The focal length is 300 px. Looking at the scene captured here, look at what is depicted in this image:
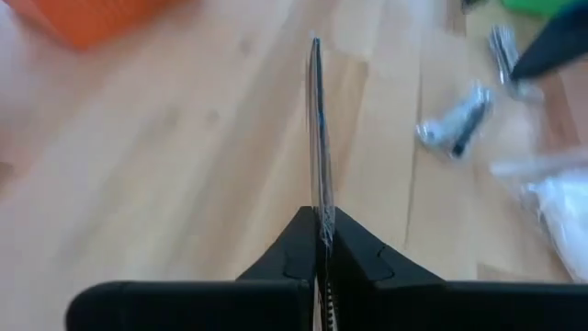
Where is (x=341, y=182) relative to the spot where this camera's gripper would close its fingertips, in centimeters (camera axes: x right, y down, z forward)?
(1.9, -1.0, 8.1)

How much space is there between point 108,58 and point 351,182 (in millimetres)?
198

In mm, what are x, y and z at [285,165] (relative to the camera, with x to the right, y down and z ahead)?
(-7, -2, 192)

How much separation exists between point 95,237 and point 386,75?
23.2 centimetres

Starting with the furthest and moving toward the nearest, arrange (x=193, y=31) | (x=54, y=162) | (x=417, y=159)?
(x=193, y=31), (x=417, y=159), (x=54, y=162)

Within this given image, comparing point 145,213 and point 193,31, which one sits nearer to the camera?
point 145,213

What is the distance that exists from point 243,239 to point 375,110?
13.6 centimetres

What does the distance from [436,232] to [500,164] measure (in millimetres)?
80

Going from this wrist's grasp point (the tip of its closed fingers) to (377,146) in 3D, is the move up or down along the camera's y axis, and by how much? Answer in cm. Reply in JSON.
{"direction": "up", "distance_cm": 3.4}

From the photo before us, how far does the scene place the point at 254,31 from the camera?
255 millimetres

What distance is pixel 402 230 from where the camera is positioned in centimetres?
17.9

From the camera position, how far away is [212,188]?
0.584 ft

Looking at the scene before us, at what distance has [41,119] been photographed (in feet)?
0.610

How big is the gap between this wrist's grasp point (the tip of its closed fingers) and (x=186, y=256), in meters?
0.087

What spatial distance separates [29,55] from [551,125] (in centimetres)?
40.4

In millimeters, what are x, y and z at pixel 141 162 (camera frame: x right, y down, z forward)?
(-94, -4, 180)

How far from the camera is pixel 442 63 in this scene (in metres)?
0.265

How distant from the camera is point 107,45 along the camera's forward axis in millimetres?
225

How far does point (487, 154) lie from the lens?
0.217 metres

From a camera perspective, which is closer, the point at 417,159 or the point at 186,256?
the point at 186,256

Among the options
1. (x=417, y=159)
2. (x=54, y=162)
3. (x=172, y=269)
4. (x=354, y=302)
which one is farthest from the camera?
(x=417, y=159)

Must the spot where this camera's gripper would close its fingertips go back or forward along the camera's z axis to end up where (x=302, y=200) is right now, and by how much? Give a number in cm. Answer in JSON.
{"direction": "forward", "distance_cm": 7.1}

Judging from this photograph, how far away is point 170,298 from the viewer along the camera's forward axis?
0.034 m

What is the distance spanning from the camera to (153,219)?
6.47 inches

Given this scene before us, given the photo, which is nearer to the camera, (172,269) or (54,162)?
(172,269)

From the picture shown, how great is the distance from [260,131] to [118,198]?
94 millimetres

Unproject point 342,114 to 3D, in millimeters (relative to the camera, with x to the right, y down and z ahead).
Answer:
(34, -40, 219)
